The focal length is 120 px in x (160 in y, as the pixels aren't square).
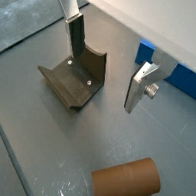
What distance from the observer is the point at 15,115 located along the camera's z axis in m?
0.262

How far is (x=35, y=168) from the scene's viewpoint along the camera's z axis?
8.51 inches

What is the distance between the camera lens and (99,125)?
0.255 m

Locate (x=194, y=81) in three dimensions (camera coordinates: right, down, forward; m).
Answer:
(0.223, -0.028, 0.269)

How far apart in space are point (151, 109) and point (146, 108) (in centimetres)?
1.2

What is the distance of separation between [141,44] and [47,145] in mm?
281

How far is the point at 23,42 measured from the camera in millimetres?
372

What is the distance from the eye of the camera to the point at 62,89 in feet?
0.865

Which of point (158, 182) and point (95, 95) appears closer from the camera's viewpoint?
point (158, 182)

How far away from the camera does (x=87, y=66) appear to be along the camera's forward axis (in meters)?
0.309

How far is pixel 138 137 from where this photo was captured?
0.244 m

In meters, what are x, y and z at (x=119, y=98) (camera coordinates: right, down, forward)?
(0.055, 0.001, 0.286)

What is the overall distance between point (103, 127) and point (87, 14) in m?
0.352

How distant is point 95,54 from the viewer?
0.263 meters

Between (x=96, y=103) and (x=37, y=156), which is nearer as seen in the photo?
(x=37, y=156)

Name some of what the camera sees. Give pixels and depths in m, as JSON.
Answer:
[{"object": "board", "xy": [181, 80], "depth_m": 0.285}, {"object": "fixture", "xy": [75, 77], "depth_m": 0.303}]

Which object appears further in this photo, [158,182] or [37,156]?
[37,156]

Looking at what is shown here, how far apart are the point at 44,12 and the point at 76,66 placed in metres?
0.211
